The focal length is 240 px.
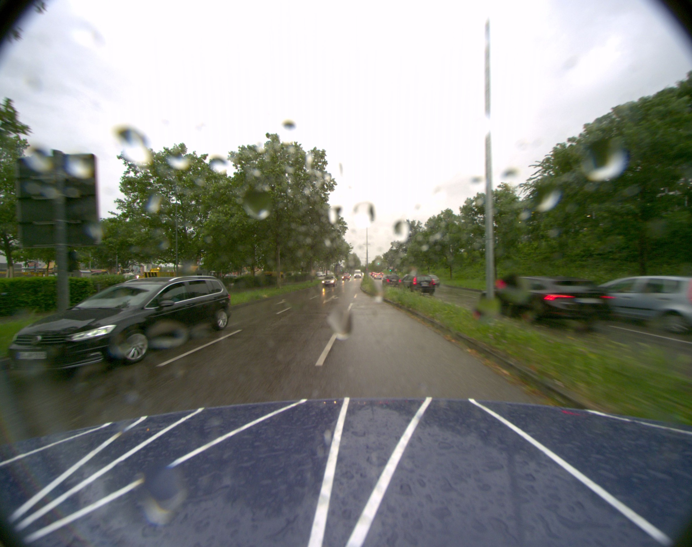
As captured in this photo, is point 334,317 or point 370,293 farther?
point 370,293

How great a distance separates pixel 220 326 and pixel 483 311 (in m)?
7.52

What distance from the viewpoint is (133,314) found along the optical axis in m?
4.82

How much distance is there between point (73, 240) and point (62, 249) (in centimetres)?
33

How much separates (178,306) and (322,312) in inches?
236

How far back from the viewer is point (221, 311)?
7.43 m

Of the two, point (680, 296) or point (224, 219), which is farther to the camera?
point (224, 219)

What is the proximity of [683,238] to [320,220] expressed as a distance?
22751 millimetres

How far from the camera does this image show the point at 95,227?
22.8ft

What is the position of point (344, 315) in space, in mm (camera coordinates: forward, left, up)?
(9781, 117, -1592)

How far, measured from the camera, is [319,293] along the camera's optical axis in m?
22.2

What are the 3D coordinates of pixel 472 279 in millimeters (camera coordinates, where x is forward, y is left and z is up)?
(37421, -19318, -536)

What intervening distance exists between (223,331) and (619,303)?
33.0ft

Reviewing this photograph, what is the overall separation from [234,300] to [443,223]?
128ft

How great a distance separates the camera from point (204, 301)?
663cm

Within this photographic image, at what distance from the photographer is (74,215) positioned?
7.06m

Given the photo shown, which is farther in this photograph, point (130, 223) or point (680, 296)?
point (130, 223)

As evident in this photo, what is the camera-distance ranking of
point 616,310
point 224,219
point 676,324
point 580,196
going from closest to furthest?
point 616,310, point 676,324, point 580,196, point 224,219

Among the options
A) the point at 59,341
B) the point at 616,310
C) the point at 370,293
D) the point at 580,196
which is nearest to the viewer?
the point at 59,341

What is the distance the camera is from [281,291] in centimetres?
2260

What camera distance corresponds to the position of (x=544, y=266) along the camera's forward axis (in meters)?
28.3

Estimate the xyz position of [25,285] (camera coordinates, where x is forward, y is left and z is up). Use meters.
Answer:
(11.65, 15.44, -0.44)

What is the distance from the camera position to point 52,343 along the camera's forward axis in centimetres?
388
